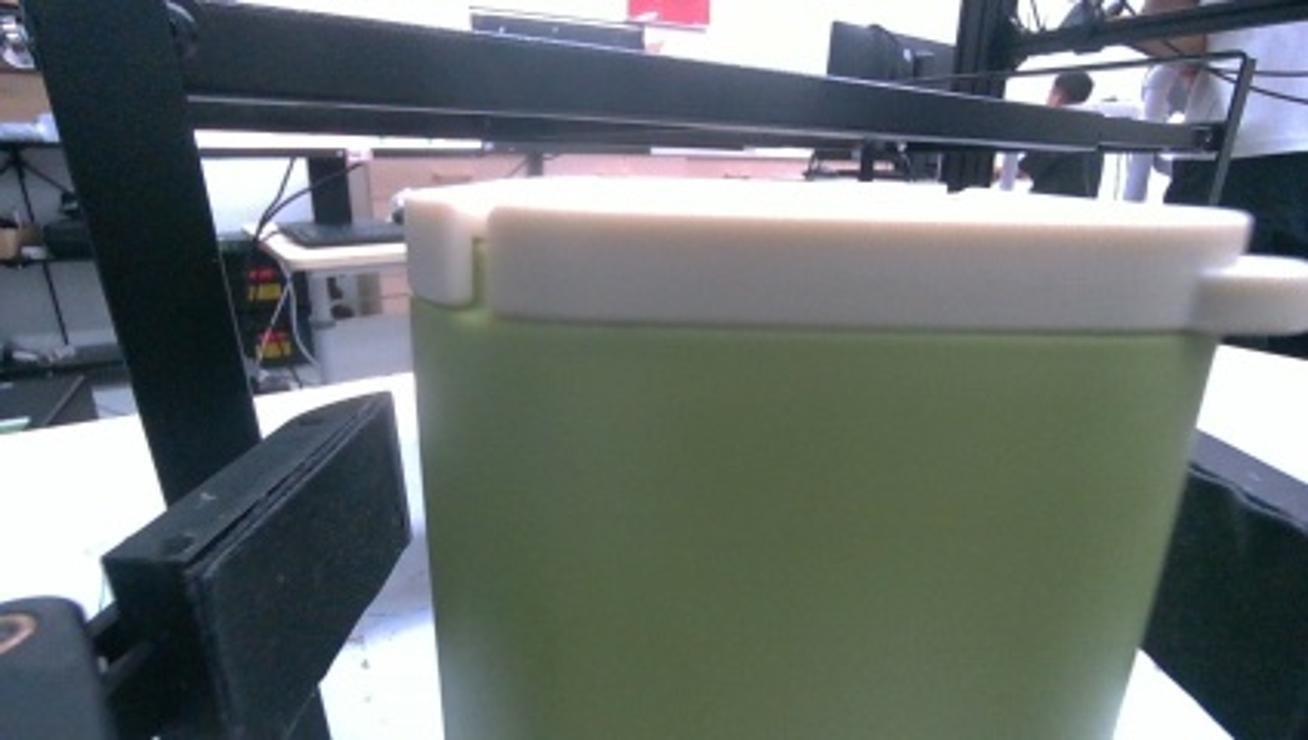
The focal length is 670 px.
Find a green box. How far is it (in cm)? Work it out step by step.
Position in the image: (803, 525)
Edge pixels: (424, 457), (1186, 457)
Size in the image = 1186 - 424 = 762 px
Physical size ≈ 4.8 cm
Distance from the camera = focal length * physical size / size in the image = 670 * 4.8 / 762 = 4.2 cm
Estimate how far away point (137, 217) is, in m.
0.093
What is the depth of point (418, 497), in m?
0.266
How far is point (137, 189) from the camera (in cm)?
9.3
